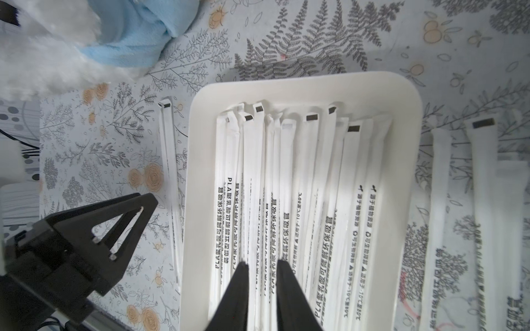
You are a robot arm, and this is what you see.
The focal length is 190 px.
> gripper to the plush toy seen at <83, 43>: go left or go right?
left
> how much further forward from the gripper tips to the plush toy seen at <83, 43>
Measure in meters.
0.115 m
